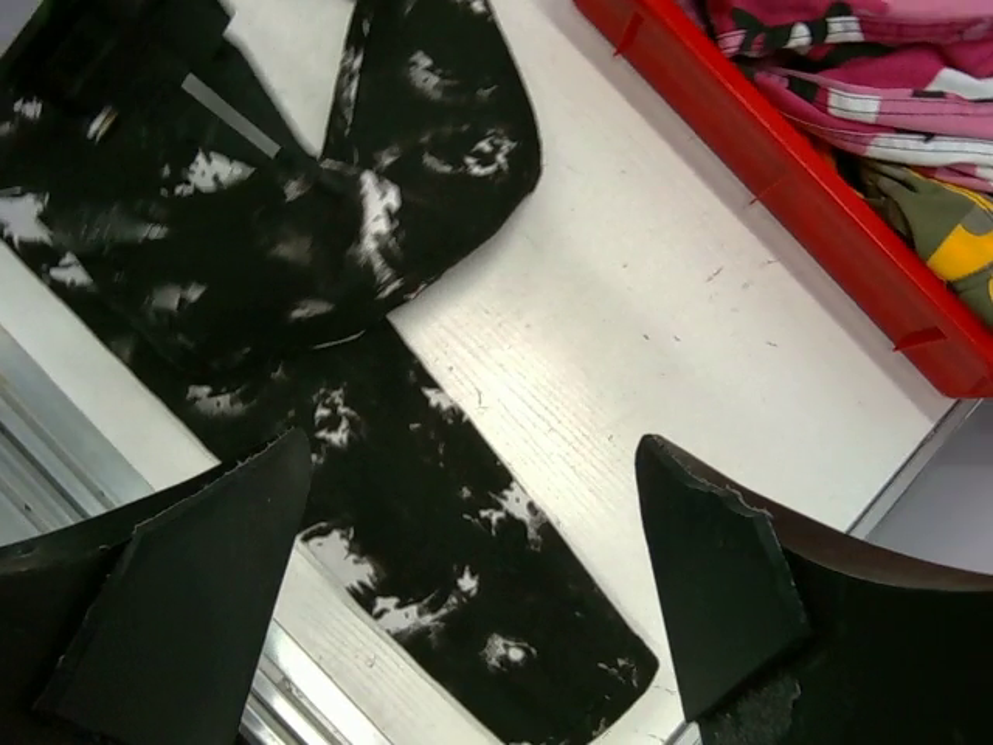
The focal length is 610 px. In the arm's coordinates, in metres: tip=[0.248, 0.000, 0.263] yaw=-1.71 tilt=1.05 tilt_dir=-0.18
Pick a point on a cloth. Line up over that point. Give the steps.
Cloth: pixel (239, 278)
Going straight down, the gripper lands at: (455, 469)
Gap right in the image ≈ -0.142 m
Gap up in the image ≈ 0.118 m
Image right, in the arm's axes = (cos(yaw), sin(yaw)) = (cos(-1.71), sin(-1.71)) = (-0.139, -0.990)
Image up, in the arm's axes = (-sin(yaw), cos(yaw)) = (0.990, -0.139)
Move = gap right × image right + gap up × image up = -0.142 × (-0.139, -0.990) + 0.118 × (0.990, -0.139) = (0.137, 0.124) m
Goal = tip + move = (0.248, 0.000) + (0.137, 0.124) = (0.385, 0.124) m
Length of the move = √(0.137² + 0.124²) = 0.185 m
Already lined up (within 0.02 m)? 0.185 ≥ 0.02, so no
